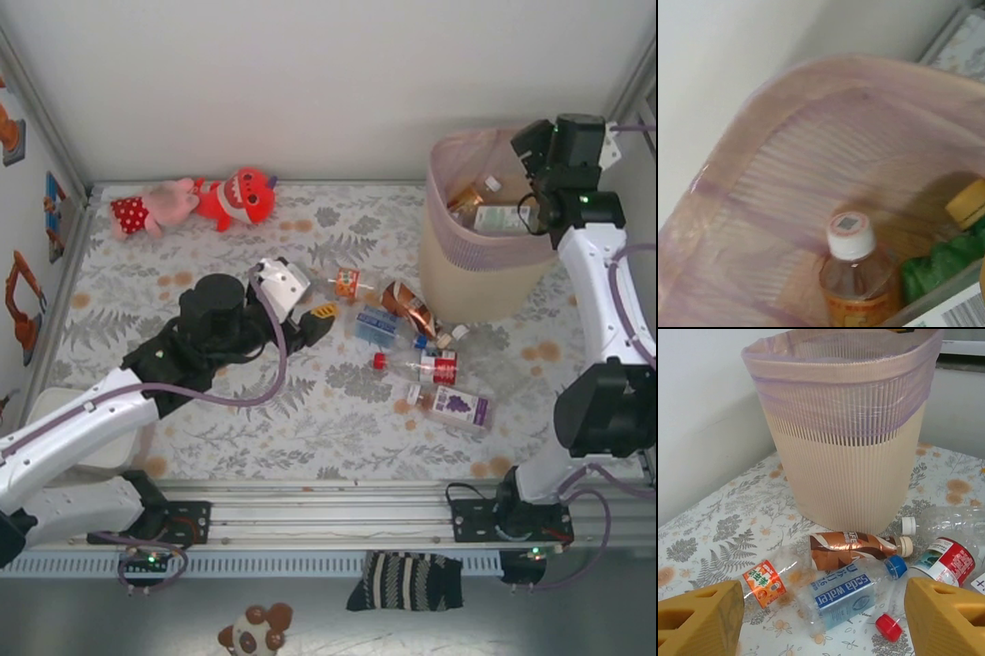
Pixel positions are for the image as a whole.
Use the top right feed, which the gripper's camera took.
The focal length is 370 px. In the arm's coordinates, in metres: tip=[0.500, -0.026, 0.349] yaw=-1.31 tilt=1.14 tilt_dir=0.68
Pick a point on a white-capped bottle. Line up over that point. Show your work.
White-capped bottle: at (851, 273)
Where the gripper would land: (975, 297)
Gap right in the picture ≈ -0.086 m
Gap up in the picture ≈ 0.023 m
Picture right, in the arm's axes = (cos(yaw), sin(yaw)) = (cos(-1.31), sin(-1.31)) = (0.258, -0.966)
Picture up, in the arm's axes = (-sin(yaw), cos(yaw)) = (0.966, 0.258)
Move = gap right × picture right + gap up × picture up = -0.086 × (0.258, -0.966) + 0.023 × (0.966, 0.258) = (0.000, 0.089) m
Goal = tip + move = (0.500, -0.026) + (0.000, 0.089) = (0.500, 0.063) m
Length of the move = √(0.000² + 0.089²) = 0.089 m
Lined up before the move (within 0.02 m)? 0.089 ≥ 0.02, so no
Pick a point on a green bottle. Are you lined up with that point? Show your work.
Green bottle: at (978, 234)
Where the gripper would land: (975, 297)
Gap right in the picture ≈ -0.006 m
Gap up in the picture ≈ 0.038 m
Picture right, in the arm's axes = (cos(yaw), sin(yaw)) = (cos(-1.31), sin(-1.31)) = (0.258, -0.966)
Picture up, in the arm's axes = (-sin(yaw), cos(yaw)) = (0.966, 0.258)
Move = gap right × picture right + gap up × picture up = -0.006 × (0.258, -0.966) + 0.038 × (0.966, 0.258) = (0.035, 0.016) m
Goal = tip + move = (0.500, -0.026) + (0.035, 0.016) = (0.535, -0.010) m
Length of the move = √(0.035² + 0.016²) = 0.038 m
Lined up (within 0.02 m)? 0.038 ≥ 0.02, so no
